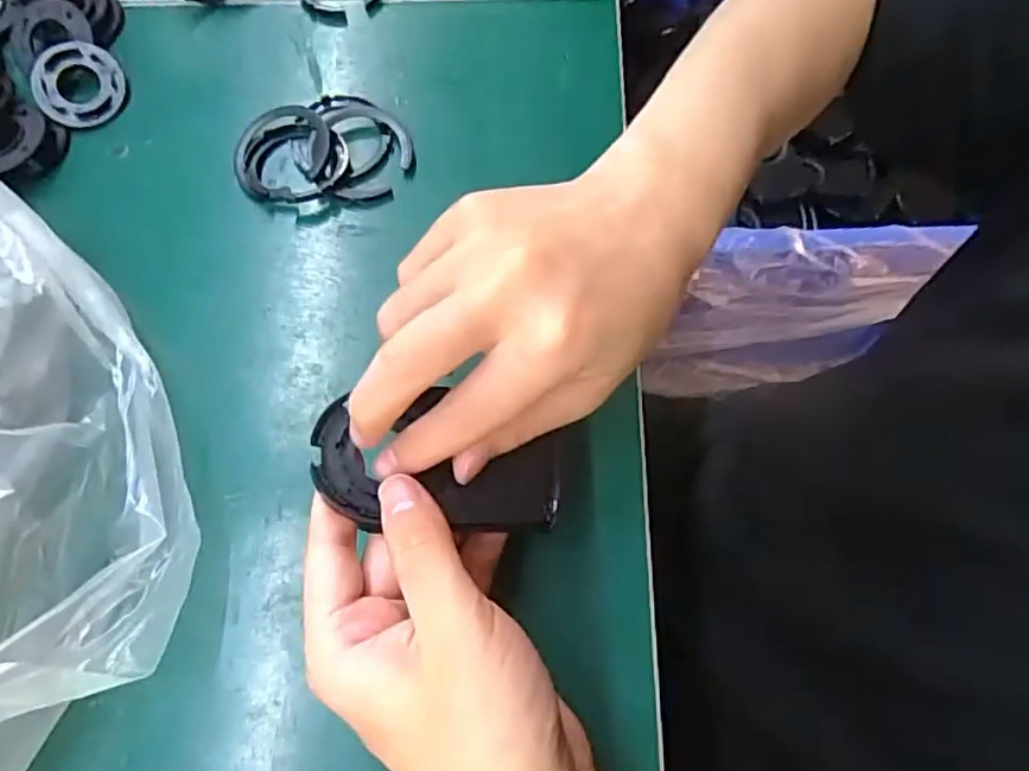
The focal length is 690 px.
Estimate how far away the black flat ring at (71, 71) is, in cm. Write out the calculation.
Endpoints: (28, 84), (129, 84)
Real size: about 5.2 cm
Size in the image = 129 - 28 = 101 px
Distance from the camera = focal length * real size / size in the image = 690 * 5.2 / 101 = 35.5 cm
